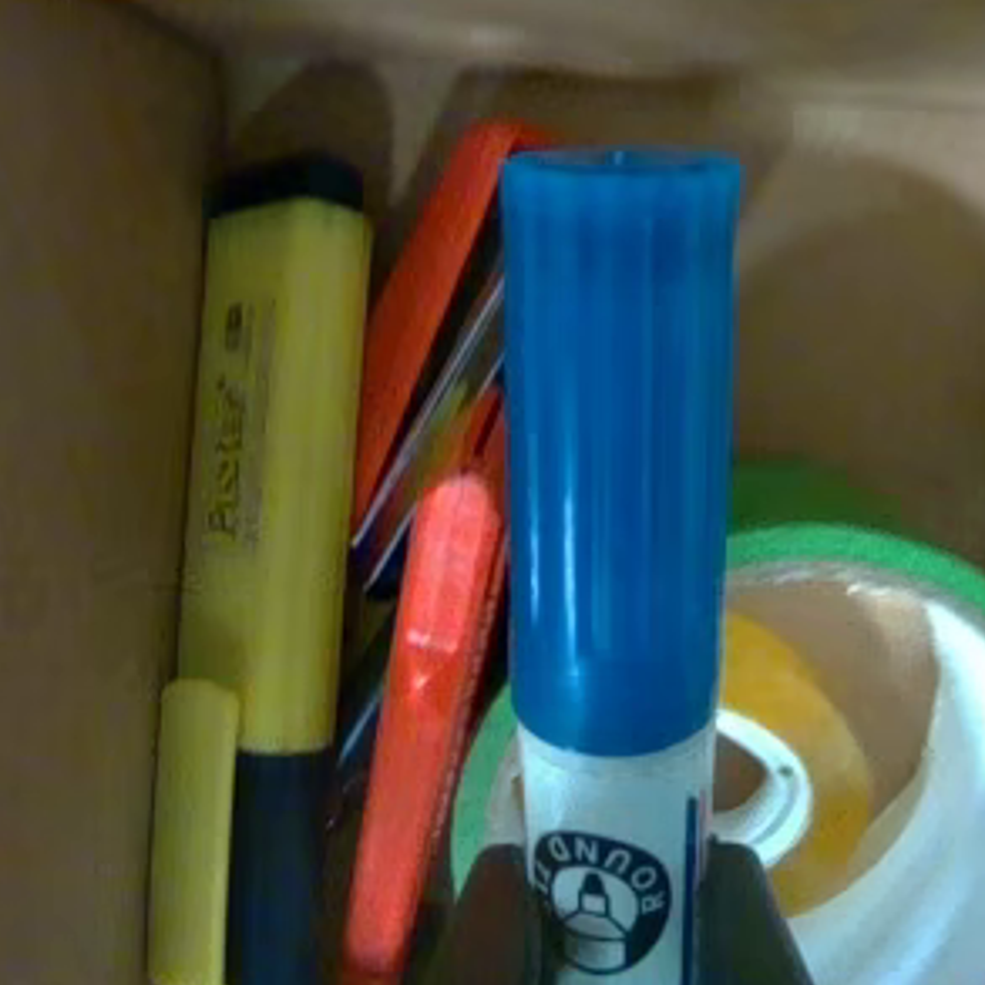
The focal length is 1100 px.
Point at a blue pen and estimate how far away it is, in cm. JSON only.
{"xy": [620, 216], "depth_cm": 6.8}
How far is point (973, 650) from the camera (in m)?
0.149
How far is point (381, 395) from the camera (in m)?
0.154
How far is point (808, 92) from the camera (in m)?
0.170
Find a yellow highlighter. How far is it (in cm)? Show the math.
Pixel: (247, 700)
Opposite edges: (185, 575), (342, 587)
Apparent span = √((342 - 185)² + (587 - 575)²) = 157 px
Physical span ≈ 2.2 cm
Depth = focal length · physical span / apparent span = 1100 · 2.2 / 157 = 15.4 cm
